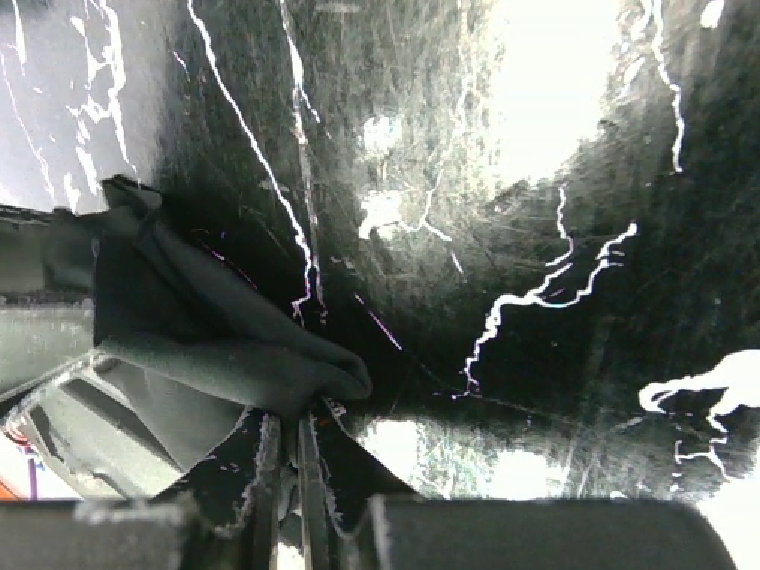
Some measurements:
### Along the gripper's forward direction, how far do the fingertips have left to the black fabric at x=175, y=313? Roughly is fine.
1 cm

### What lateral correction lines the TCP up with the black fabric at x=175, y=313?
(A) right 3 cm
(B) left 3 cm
B

